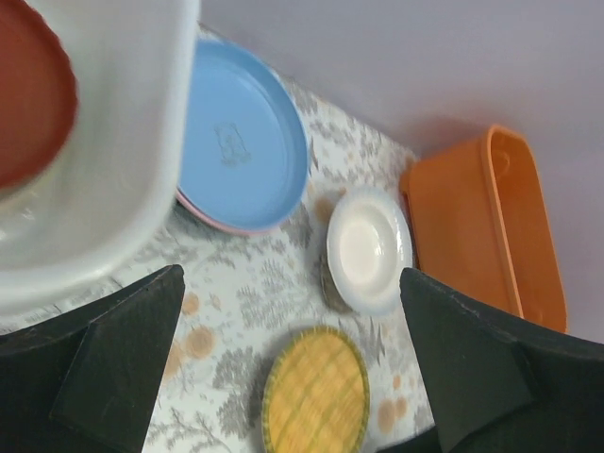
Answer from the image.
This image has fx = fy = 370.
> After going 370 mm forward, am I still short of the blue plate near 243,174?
Nope
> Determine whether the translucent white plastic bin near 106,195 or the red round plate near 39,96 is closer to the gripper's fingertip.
The translucent white plastic bin
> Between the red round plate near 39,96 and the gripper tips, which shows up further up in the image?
The red round plate near 39,96
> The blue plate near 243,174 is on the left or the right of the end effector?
Left
